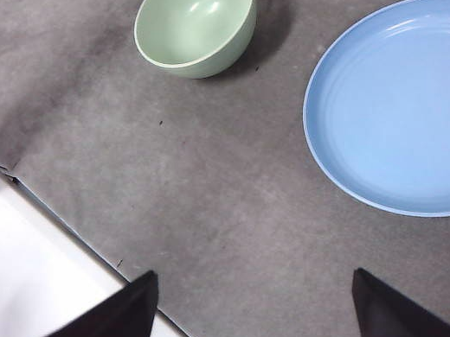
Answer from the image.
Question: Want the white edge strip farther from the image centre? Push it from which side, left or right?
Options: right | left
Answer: right

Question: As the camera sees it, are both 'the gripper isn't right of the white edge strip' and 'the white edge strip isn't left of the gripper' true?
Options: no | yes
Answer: no

